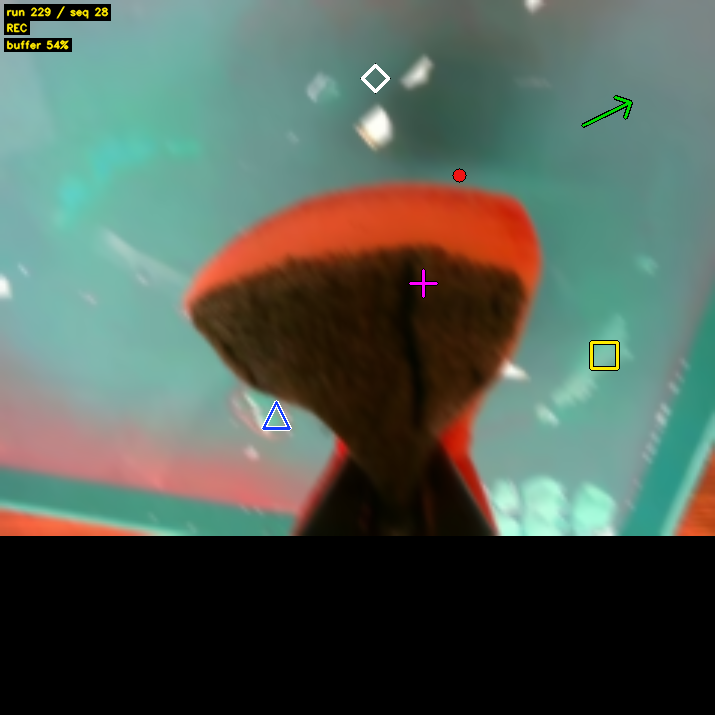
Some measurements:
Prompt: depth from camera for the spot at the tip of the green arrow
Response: 15.3 centimetres

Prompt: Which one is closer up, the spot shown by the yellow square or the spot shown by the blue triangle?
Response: the spot shown by the yellow square

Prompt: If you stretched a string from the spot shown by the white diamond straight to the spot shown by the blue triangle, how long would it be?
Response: 14.9 centimetres

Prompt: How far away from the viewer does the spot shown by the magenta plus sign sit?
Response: 7.4 centimetres

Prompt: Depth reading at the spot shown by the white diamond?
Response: 16.6 centimetres

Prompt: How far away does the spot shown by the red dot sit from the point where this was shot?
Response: 17.3 centimetres

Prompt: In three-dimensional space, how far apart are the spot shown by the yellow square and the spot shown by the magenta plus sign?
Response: 14.7 centimetres

